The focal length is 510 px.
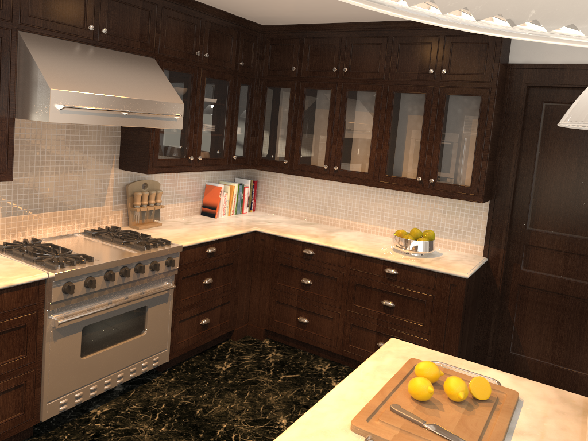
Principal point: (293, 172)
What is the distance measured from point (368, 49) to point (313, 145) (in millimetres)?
876

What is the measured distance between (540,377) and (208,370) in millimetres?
2398

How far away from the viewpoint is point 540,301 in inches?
145

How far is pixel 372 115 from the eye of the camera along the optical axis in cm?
390

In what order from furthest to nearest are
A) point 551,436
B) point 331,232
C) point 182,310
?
1. point 331,232
2. point 182,310
3. point 551,436

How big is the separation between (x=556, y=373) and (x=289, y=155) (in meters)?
2.58

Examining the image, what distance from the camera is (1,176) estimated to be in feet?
8.68

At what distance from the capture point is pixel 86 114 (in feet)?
8.83

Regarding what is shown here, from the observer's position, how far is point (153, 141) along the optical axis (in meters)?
3.50

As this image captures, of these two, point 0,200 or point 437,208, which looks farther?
point 437,208

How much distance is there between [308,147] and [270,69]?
779 mm

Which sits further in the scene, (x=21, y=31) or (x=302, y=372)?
(x=302, y=372)

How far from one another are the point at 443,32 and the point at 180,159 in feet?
6.91

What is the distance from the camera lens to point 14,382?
2521 millimetres

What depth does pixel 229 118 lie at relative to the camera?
4.17 metres

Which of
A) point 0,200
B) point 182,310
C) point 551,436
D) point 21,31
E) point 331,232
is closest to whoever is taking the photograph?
point 551,436

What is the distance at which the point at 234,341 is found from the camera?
405cm

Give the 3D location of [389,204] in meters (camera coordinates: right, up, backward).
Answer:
(0.79, -0.26, -4.16)

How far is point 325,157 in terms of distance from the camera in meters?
4.12

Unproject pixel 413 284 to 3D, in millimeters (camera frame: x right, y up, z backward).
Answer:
(817, -764, -3459)

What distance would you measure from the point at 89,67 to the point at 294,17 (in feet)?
5.60

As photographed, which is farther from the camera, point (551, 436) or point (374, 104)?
point (374, 104)

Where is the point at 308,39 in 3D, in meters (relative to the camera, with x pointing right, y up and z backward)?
(0.12, 1.10, -4.17)
